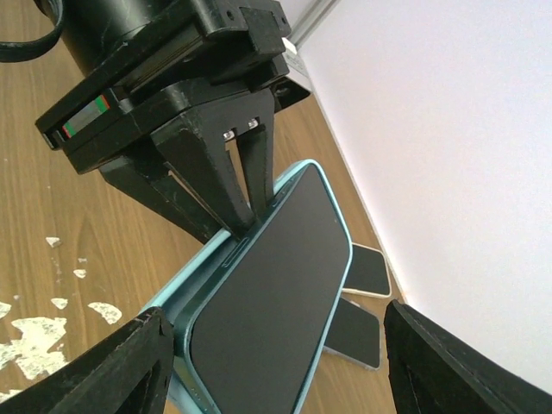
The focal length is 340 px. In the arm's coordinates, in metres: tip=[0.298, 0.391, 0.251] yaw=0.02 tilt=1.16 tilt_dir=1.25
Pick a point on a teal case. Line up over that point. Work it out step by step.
Teal case: at (171, 297)
Spot straight below the gripper: (236, 339)
Gap right in the image ≈ -0.022 m
Gap up in the image ≈ 0.011 m
Image right, in the arm's axes = (cos(yaw), sin(yaw)) = (cos(0.02), sin(0.02)) = (1.000, 0.020)
Image up, in the arm's axes = (-sin(yaw), cos(yaw)) = (-0.020, 1.000)
Move = gap right · image right + gap up · image up = -0.022 · (1.000, 0.020) + 0.011 · (-0.020, 1.000) = (-0.022, 0.011) m
Goal = tip + move = (0.298, 0.391) + (-0.022, 0.011) = (0.276, 0.402) m
Distance to move = √((-0.022)² + 0.011²) = 0.025 m
Lined up already (within 0.02 m)? 0.025 ≥ 0.02, so no
